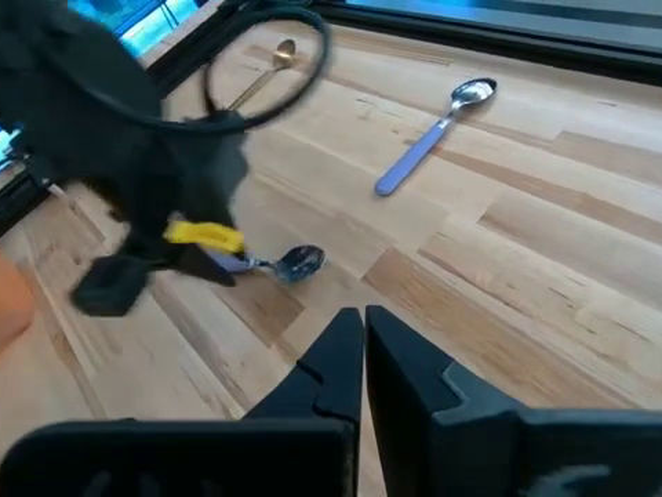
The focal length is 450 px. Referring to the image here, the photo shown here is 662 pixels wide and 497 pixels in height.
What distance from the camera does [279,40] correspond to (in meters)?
0.634

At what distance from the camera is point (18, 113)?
0.601ft

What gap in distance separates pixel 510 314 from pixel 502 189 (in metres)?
0.110

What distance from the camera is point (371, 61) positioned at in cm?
52.7

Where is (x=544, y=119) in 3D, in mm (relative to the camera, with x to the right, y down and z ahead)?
(182, -111, 389)

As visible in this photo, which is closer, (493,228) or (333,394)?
(333,394)

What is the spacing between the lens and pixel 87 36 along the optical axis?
0.629ft

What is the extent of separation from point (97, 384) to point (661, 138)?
0.498 m

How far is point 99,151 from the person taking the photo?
203mm

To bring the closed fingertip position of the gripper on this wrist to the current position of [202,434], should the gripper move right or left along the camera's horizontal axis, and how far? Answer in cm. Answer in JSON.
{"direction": "left", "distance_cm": 1.7}

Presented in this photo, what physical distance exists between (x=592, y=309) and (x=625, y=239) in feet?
0.191

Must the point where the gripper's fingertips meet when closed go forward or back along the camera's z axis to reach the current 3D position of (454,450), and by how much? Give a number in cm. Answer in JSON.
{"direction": "back", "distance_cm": 5.8}

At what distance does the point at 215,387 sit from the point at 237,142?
18.8 centimetres

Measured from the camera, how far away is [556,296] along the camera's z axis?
0.982 feet

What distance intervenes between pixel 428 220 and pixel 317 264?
0.098 m

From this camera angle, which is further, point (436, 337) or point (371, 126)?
point (371, 126)

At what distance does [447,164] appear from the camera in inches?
15.61

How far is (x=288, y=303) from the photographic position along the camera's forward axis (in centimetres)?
36.9

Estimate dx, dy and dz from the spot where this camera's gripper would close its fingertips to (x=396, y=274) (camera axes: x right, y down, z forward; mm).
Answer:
(43, 1, 241)

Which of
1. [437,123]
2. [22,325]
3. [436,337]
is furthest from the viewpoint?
[22,325]

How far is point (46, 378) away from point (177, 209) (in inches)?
9.95

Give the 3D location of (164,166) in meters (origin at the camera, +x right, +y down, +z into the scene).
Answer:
(-0.097, -0.048, 0.259)

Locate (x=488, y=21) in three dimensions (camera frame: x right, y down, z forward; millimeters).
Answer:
(164, -237, 471)

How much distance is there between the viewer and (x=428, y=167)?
15.84 inches

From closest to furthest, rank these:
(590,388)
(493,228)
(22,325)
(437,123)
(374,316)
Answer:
(374,316)
(590,388)
(493,228)
(437,123)
(22,325)

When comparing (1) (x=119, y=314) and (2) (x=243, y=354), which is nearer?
(1) (x=119, y=314)

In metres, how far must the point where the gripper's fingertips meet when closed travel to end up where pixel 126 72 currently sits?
0.170
